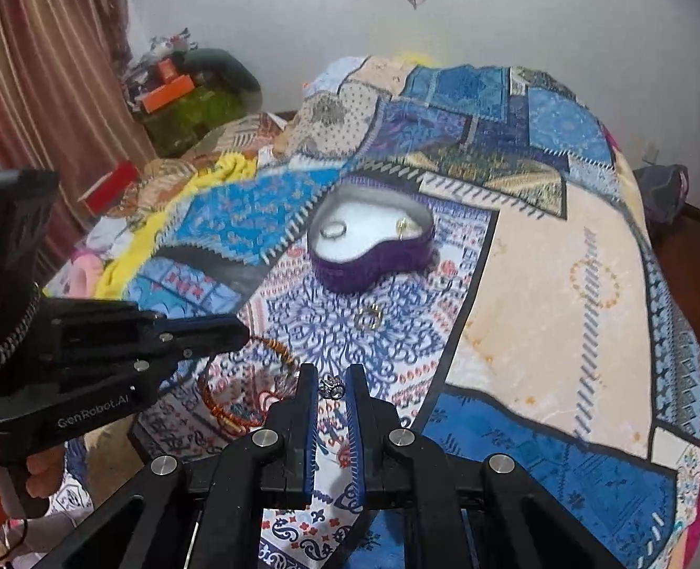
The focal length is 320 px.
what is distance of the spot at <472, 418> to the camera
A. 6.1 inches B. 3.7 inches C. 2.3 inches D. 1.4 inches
A

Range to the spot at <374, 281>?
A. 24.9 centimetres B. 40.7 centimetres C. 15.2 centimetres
A

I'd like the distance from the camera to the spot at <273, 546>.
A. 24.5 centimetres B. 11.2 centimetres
B

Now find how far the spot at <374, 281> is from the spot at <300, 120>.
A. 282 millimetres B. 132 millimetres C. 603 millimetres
C

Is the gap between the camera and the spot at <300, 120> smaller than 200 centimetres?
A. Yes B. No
A

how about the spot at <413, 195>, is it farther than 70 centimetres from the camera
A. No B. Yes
A

